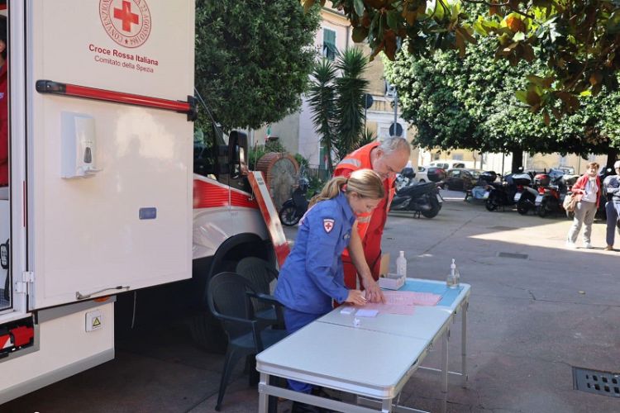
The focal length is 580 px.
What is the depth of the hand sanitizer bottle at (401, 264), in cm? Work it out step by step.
Endpoints: (403, 250), (403, 277)
Actual span ≈ 19.5 cm
Apparent span = 277 − 250 = 27 px
Depth = focal length × actual span ÷ apparent span = 580 × 19.5 ÷ 27 = 418.9 cm
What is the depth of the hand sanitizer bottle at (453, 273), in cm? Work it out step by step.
Endpoints: (453, 258), (452, 288)
Actual span ≈ 21.1 cm
Apparent span = √((453 − 452)² + (288 − 258)²) = 30 px
Depth = focal length × actual span ÷ apparent span = 580 × 21.1 ÷ 30 = 407.9 cm
